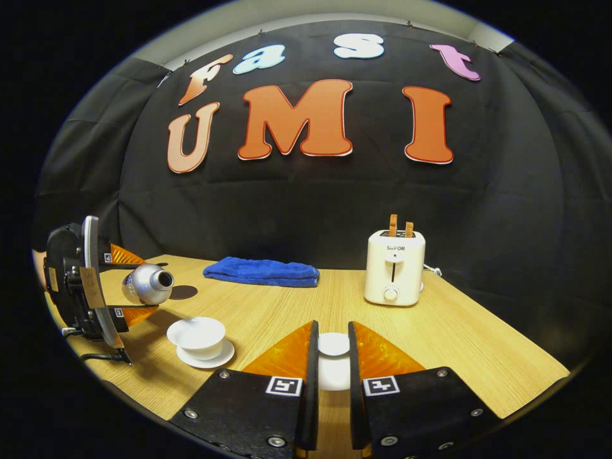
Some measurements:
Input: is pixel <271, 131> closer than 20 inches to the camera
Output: nope
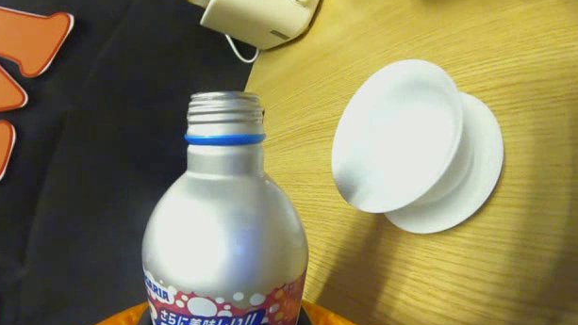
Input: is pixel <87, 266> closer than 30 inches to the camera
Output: yep
